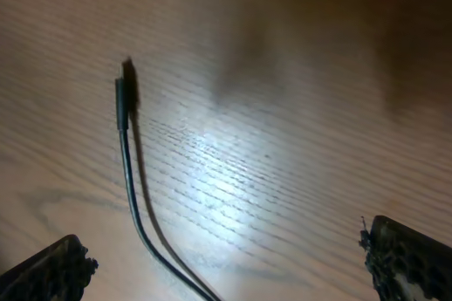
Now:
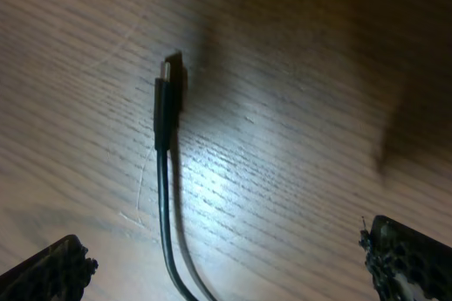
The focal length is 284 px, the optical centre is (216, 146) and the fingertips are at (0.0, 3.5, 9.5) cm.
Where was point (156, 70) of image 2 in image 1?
[116, 72]
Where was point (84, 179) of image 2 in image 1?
[73, 161]
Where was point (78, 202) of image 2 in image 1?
[69, 182]
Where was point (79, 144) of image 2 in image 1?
[68, 134]
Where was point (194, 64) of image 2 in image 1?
[140, 65]
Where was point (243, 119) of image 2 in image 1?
[178, 104]
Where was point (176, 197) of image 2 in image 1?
[141, 171]
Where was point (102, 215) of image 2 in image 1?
[88, 190]
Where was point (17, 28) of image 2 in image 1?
[20, 50]
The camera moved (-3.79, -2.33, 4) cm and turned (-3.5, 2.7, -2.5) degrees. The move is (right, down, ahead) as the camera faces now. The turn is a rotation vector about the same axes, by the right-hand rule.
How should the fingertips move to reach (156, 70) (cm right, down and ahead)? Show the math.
Match in image 1: (116, 72)
Lens distortion: small
Corrected for the turn = (116, 72) rotated by (3.5, -2.7, 2.5) degrees = (103, 47)
Shift in x = 103 - 156 = -53 px
Pixels from centre = 103 - 216 = -113 px
Depth = (focal length * move right - pixels from centre * move ahead) / shift = (284 * (-3.79) - (-113) * 4) / (-53) = (-1076.36 - (-452)) / (-53) = -624.36 / (-53) = 11.8 cm
Right of the camera = (x - centre x) * depth / focal length = (156 - 216) * 11.8 / 284 = -2.5 cm
Down from the camera = (y - centre y) * depth / focal length = (70 - 146) * 11.8 / 284 = -3.2 cm
Offset = (right, down, depth) - fingertips = (-2.5, -3.2, 11.8) - (0.0, 3.5, 9.5) = (-2.5, -6.7, 2.3) cm
Between the fingers? no
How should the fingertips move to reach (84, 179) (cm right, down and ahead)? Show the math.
Match in image 1: (73, 161)
Lens distortion: small
Corrected for the turn = (73, 161) rotated by (3.5, -2.7, 2.5) degrees = (56, 137)
Shift in y = 137 - 179 = -42 px
Pixels from centre = 137 - 146 = -9 px
Depth = (focal length * move down - pixels from centre * move ahead) / shift = (284 * (-2.33) - (-9) * 4) / (-42) = (-661.72 - (-36)) / (-42) = -625.72 / (-42) = 14.9 cm
Right of the camera = (x - centre x) * depth / focal length = (84 - 216) * 14.9 / 284 = -6.9 cm
Down from the camera = (y - centre y) * depth / focal length = (179 - 146) * 14.9 / 284 = 1.7 cm
Offset = (right, down, depth) - fingertips = (-6.9, 1.7, 14.9) - (0.0, 3.5, 9.5) = (-6.9, -1.8, 5.4) cm
Between the fingers? no
